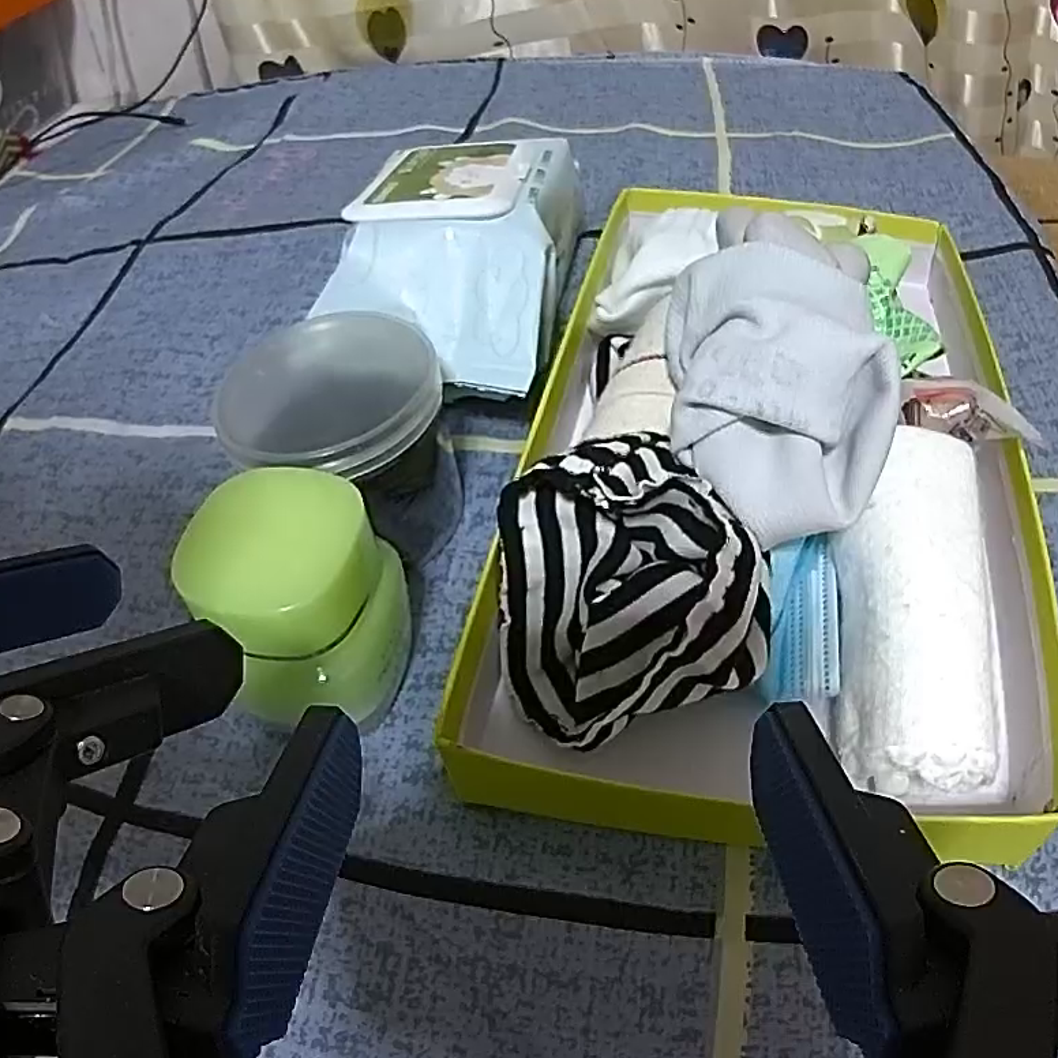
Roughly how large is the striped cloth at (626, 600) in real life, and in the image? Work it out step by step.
Real size ≈ 6.7 cm
Edges: (568, 453), (669, 706)
Size in pixels = √((669 − 568)² + (706 − 453)²) = 272 px
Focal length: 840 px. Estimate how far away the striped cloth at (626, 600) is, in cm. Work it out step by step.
Depth = focal length × real size ÷ size in pixels = 840 × 6.7 ÷ 272 = 20.7 cm
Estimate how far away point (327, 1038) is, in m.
0.16
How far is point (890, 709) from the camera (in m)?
0.19
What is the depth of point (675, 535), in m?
0.19
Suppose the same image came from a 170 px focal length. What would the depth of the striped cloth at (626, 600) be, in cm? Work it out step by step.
Depth = focal length × real size ÷ size in pixels = 170 × 6.7 ÷ 272 = 4.2 cm
